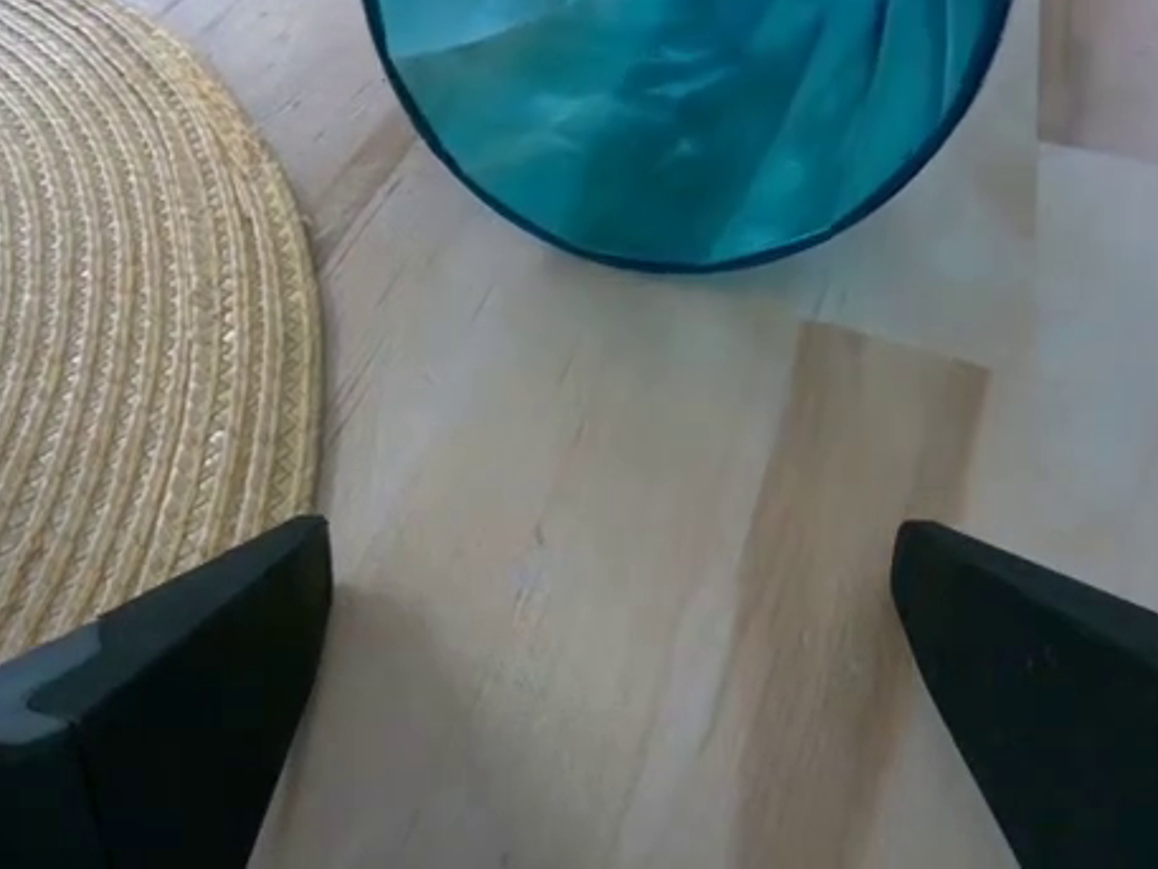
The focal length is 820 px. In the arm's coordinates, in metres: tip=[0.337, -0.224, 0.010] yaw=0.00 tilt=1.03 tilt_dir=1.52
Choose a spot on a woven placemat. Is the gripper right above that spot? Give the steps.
Woven placemat: pixel (31, 338)
Where the gripper would land: (619, 589)
Error right in the picture ≈ -0.098 m
Error up in the picture ≈ 0.043 m
Picture right, in the arm's axes = (cos(yaw), sin(yaw)) = (cos(0.00), sin(0.00)) = (1.000, 0.000)
Picture up, in the arm's axes = (-sin(yaw), cos(yaw)) = (0.000, 1.000)
Move = error right × picture right + error up × picture up = -0.098 × (1.000, 0.000) + 0.043 × (0.000, 1.000) = (-0.098, 0.043) m
Goal = tip + move = (0.337, -0.224) + (-0.098, 0.043) = (0.239, -0.181) m
Length of the move = √((-0.098)² + 0.043²) = 0.107 m
Lined up (within 0.02 m)? 0.107 ≥ 0.02, so no
